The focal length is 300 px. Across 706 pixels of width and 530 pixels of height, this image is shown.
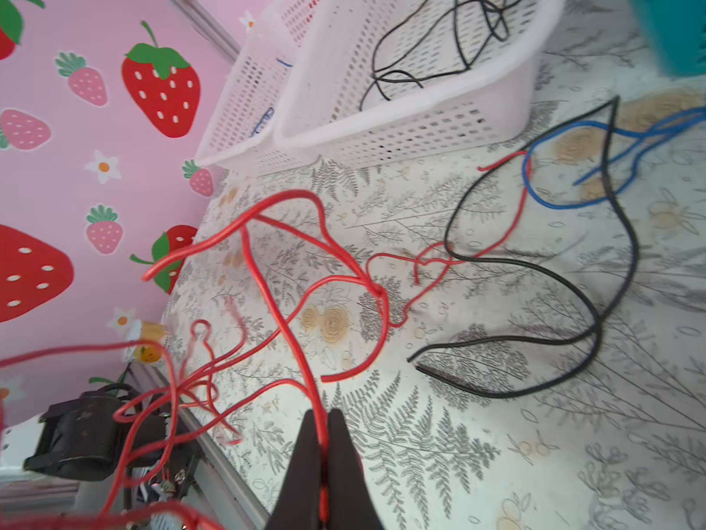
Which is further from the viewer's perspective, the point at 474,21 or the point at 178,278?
the point at 178,278

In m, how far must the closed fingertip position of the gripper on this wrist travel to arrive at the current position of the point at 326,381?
0.176

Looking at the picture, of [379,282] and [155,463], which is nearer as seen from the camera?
[379,282]

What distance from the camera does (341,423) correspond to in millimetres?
86

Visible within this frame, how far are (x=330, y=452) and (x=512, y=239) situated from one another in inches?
8.64

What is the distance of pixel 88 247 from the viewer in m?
0.564

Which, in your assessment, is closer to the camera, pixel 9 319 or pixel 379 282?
pixel 379 282

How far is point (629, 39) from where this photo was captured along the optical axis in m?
0.243

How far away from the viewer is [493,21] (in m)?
0.327

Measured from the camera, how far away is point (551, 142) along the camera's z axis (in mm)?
251

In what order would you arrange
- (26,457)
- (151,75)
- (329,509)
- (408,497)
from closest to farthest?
1. (329,509)
2. (408,497)
3. (26,457)
4. (151,75)

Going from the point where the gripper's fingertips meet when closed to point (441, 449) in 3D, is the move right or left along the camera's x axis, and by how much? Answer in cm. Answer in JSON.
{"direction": "right", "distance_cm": 7.1}

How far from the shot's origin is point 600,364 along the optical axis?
0.189 m

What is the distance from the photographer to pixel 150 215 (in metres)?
0.644

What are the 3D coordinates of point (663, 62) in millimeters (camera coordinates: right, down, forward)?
(196, -120, 207)

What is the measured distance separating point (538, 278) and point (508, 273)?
0.063 feet

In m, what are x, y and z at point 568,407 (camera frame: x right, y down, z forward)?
(0.126, 0.079, 0.191)

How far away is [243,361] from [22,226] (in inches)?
19.95

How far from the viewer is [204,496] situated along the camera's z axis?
13.68 inches

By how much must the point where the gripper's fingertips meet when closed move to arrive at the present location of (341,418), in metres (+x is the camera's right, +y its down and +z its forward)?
(0.005, -0.007, -0.006)

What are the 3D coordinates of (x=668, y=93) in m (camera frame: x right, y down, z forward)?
(0.208, -0.106, 0.217)

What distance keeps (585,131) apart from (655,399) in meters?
0.172

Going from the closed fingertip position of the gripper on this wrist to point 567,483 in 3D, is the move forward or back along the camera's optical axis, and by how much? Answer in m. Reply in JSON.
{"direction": "forward", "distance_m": 0.084}

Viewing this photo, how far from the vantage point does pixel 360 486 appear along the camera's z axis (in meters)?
0.066

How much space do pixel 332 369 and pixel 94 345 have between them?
0.612 meters

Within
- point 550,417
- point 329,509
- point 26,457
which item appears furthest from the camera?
point 26,457

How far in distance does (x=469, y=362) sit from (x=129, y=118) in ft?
2.539
